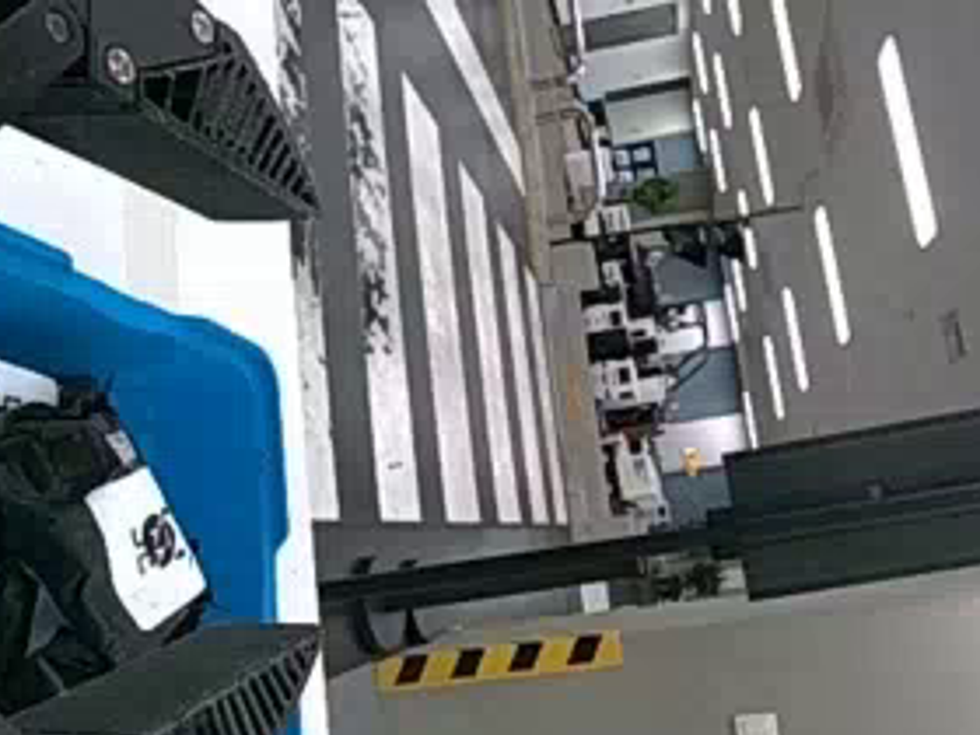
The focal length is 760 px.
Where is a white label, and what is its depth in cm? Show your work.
Location: (152, 554)
Endpoints: (110, 483), (174, 611)
Size in the image = sqrt((174 - 110)^2 + (611 - 483)^2) = 143 px
Physical size: about 6.6 cm
Depth = focal length * physical size / size in the image = 760 * 6.6 / 143 = 35.1 cm
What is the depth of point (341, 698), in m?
2.183
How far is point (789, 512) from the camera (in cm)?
163.7
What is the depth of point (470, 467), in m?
3.887
